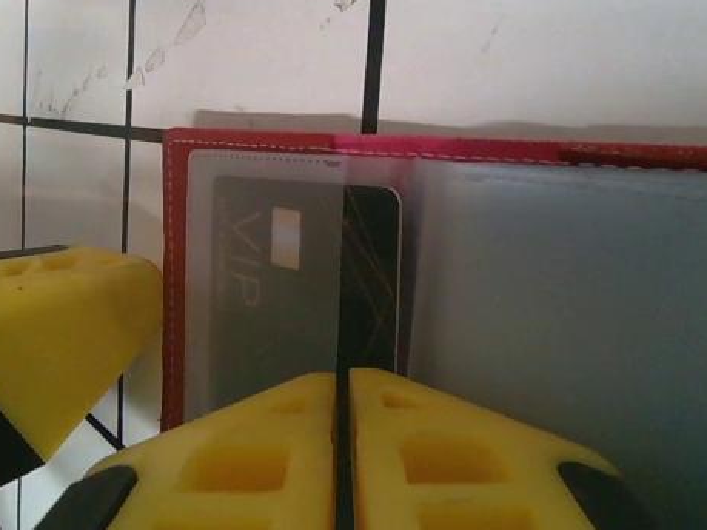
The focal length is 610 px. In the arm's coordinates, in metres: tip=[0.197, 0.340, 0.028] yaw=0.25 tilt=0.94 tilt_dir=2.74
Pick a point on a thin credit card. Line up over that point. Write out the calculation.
Thin credit card: pixel (296, 248)
Going straight down, the gripper lands at: (417, 380)
Error right in the picture ~ -0.020 m
Error up in the picture ~ 0.022 m
Picture right, in the arm's axes = (cos(yaw), sin(yaw)) = (cos(0.25), sin(0.25)) = (0.969, 0.247)
Picture up, in the arm's axes = (-sin(yaw), cos(yaw)) = (-0.247, 0.969)
Move = error right * picture right + error up * picture up = -0.020 * (0.969, 0.247) + 0.022 * (-0.247, 0.969) = (-0.025, 0.016) m
Goal = tip + move = (0.197, 0.340) + (-0.025, 0.016) = (0.172, 0.356) m
Distance to move = sqrt((-0.025)**2 + 0.016**2) = 0.030 m
Lined up to begin with (within 0.02 m)? 0.030 >= 0.02, so no
